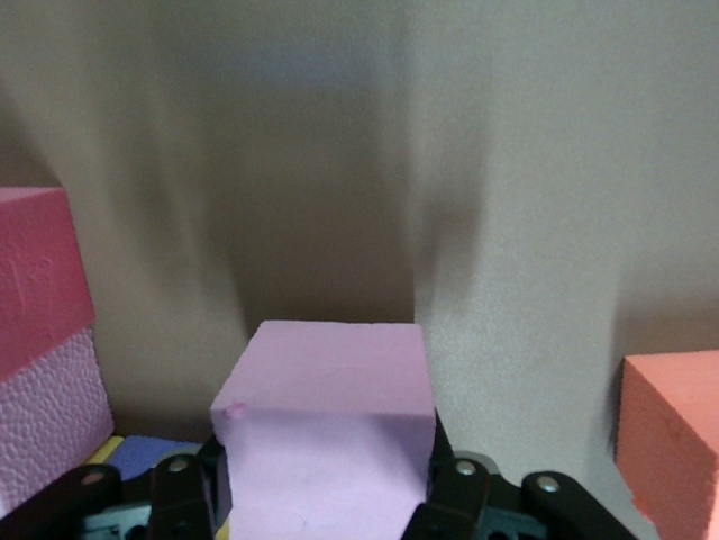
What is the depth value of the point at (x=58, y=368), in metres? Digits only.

0.180

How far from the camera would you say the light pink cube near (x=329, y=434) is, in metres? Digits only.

0.117

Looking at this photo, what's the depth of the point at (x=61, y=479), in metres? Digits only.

0.106

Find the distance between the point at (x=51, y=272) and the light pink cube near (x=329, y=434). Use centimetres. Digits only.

13.4

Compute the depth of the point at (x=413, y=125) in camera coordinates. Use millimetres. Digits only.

157

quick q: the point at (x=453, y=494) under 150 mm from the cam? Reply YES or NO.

YES

